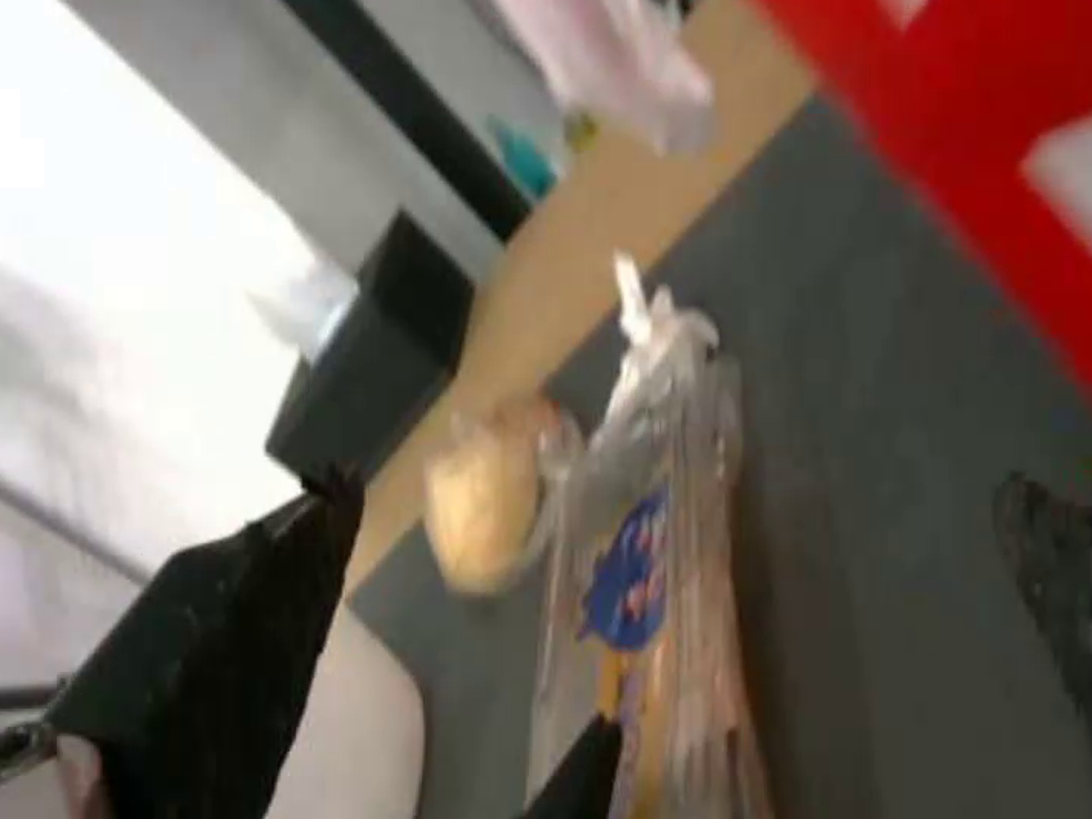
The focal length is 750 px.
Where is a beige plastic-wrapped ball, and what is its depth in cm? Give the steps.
Pixel: (483, 483)
Edges: (426, 479), (538, 502)
Span in the image = √((538 − 426)² + (502 − 479)²) = 114 px
True span ≈ 6.7 cm
Depth = focal length × true span ÷ span in the image = 750 × 6.7 ÷ 114 = 44.1 cm
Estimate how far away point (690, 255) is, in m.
0.430
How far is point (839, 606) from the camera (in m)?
0.257
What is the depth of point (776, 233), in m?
0.376
